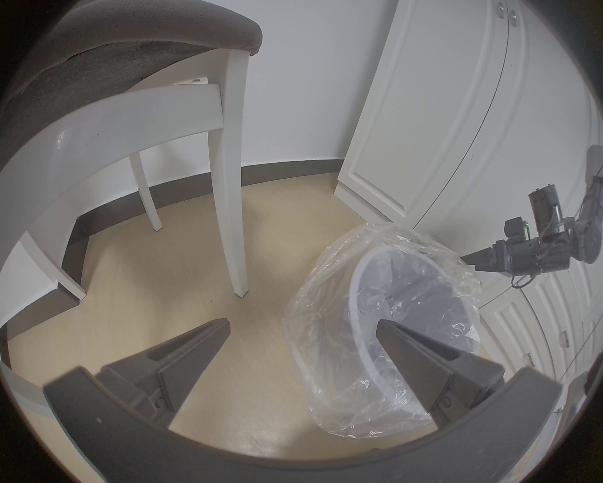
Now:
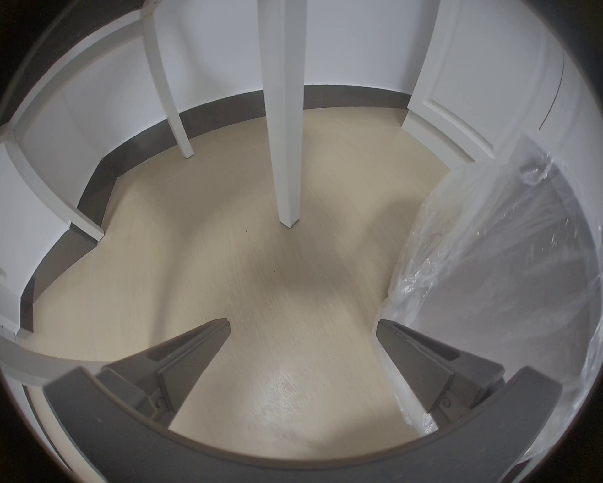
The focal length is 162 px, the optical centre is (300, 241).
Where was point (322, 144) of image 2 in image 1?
[266, 222]
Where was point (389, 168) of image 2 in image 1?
[317, 238]
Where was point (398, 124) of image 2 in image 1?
[331, 191]
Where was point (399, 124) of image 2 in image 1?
[332, 191]
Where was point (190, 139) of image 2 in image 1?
[158, 210]
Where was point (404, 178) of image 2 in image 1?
[329, 245]
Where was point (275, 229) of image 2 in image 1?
[231, 298]
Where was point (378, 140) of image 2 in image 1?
[311, 212]
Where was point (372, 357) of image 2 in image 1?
[307, 380]
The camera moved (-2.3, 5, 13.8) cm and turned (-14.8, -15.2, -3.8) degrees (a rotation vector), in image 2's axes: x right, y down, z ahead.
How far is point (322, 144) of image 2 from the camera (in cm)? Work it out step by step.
In image 1: (266, 222)
Lens distortion: too large to triangulate
Depth by eye: about 39.6 cm
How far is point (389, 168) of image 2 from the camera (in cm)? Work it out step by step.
In image 1: (317, 238)
Lens distortion: too large to triangulate
Depth by eye: about 36.5 cm
